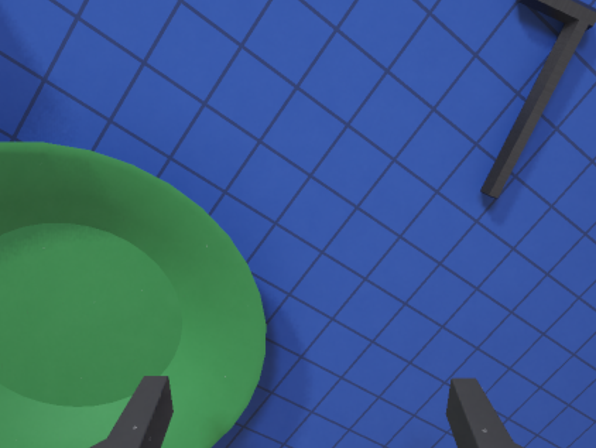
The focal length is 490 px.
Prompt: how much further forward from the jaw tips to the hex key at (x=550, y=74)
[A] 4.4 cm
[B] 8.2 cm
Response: B

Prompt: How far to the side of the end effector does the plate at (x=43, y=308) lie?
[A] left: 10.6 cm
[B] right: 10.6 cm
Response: A

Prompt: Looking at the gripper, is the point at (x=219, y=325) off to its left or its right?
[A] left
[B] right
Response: A

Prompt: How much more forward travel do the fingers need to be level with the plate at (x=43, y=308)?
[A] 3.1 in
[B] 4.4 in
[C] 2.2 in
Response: C

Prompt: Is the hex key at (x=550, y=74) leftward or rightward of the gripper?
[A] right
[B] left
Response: A

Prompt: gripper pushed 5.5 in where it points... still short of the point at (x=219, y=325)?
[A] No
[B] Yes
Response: A

